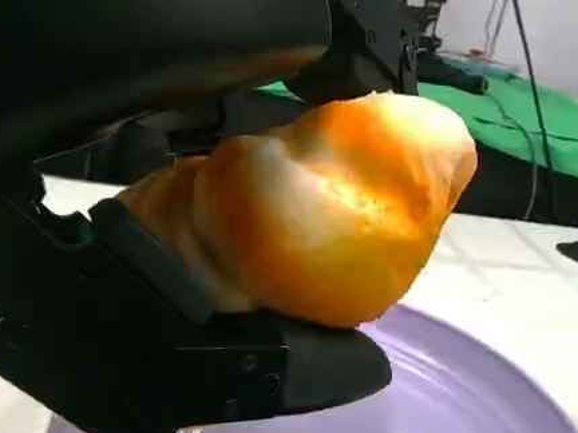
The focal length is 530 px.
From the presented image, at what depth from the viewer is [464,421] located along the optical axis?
0.780ft

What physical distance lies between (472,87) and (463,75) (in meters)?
0.043

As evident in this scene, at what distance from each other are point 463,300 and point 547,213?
0.245m

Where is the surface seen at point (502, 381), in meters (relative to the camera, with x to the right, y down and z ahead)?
(0.102, 0.080, 0.247)

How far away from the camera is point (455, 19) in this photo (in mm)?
1535

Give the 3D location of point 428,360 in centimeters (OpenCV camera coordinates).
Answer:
(7.2, 7.4, 26.7)

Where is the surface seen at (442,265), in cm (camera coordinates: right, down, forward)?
(12.0, 3.8, 40.5)

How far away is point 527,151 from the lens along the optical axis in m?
0.513

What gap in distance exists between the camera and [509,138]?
0.513m

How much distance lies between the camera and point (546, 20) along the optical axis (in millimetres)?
1546

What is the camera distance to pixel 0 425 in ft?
0.693

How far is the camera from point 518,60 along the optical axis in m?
1.571

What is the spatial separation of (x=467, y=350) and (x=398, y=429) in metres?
0.059

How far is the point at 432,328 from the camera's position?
0.275 metres

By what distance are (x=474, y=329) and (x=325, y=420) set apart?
137 millimetres

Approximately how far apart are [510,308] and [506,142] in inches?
8.59

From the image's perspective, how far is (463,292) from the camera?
36.9cm
